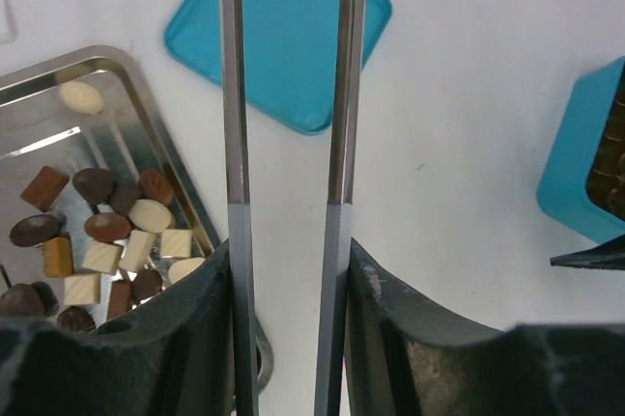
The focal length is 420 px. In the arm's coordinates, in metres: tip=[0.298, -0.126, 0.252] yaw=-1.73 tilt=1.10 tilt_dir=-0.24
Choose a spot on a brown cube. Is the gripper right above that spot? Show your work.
Brown cube: at (49, 182)
Spot straight below the gripper: (252, 267)
Offset right in the image ≈ -0.172 m
Offset up in the image ≈ 0.068 m
Image right, in the arm's axes = (cos(yaw), sin(yaw)) = (cos(-1.73), sin(-1.73)) = (-0.159, -0.987)
Image up, in the arm's axes = (-sin(yaw), cos(yaw)) = (0.987, -0.159)
Move = offset right · image right + offset up · image up = -0.172 · (-0.159, -0.987) + 0.068 · (0.987, -0.159) = (0.094, 0.159) m
Target = tip + move = (0.298, -0.126) + (0.094, 0.159) = (0.392, 0.033) m
Distance to move = √(0.094² + 0.159²) = 0.185 m
Lined up (within 0.02 m)? 0.185 ≥ 0.02, so no
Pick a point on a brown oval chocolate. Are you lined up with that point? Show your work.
Brown oval chocolate: at (106, 226)
Spot straight below the gripper: (252, 267)
Offset right in the image ≈ -0.123 m
Offset up in the image ≈ 0.032 m
Image right, in the arm's axes = (cos(yaw), sin(yaw)) = (cos(-1.73), sin(-1.73)) = (-0.159, -0.987)
Image up, in the arm's axes = (-sin(yaw), cos(yaw)) = (0.987, -0.159)
Move = offset right · image right + offset up · image up = -0.123 · (-0.159, -0.987) + 0.032 · (0.987, -0.159) = (0.051, 0.116) m
Target = tip + move = (0.298, -0.126) + (0.051, 0.116) = (0.349, -0.010) m
Distance to move = √(0.051² + 0.116²) = 0.127 m
Lined up (within 0.02 m)? 0.127 ≥ 0.02, so no
